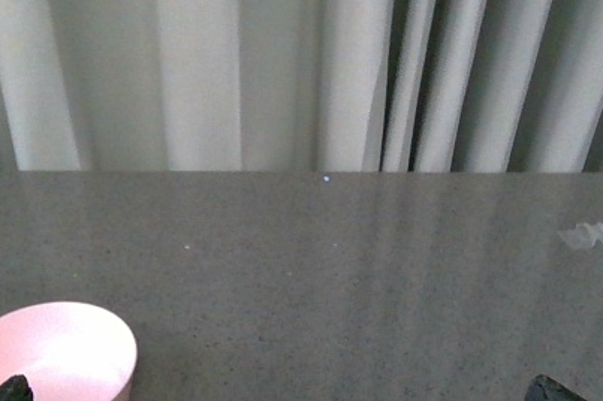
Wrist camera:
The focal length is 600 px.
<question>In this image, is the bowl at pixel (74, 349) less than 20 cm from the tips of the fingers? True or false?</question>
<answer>False.</answer>
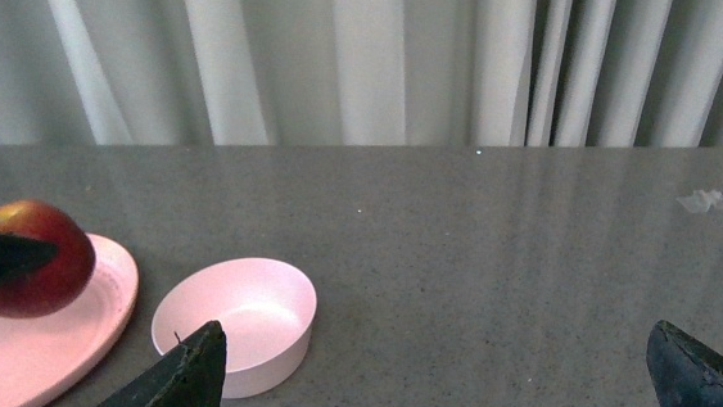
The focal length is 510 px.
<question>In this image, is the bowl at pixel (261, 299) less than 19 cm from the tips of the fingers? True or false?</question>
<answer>False.</answer>
